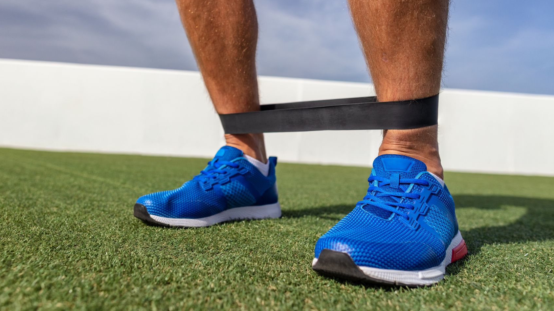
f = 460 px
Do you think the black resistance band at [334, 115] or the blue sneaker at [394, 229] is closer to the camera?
The blue sneaker is closer to the camera.
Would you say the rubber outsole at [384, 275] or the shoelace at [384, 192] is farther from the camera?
That's the shoelace.
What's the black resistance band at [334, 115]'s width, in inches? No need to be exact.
That'd be about 2 in.
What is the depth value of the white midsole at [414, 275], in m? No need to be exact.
About 0.55 m from the camera.
